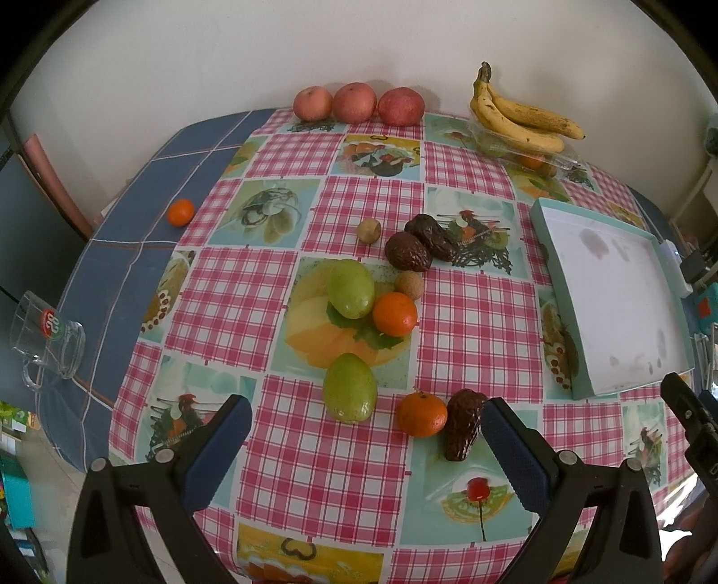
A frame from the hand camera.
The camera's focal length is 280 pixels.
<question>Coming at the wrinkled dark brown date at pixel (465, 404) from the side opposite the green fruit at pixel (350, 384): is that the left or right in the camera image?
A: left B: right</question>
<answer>B</answer>
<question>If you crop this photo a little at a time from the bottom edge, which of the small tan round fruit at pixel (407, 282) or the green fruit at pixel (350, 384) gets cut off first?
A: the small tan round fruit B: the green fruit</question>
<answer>B</answer>
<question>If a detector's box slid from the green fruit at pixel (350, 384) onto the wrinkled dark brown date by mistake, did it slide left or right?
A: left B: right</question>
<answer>B</answer>
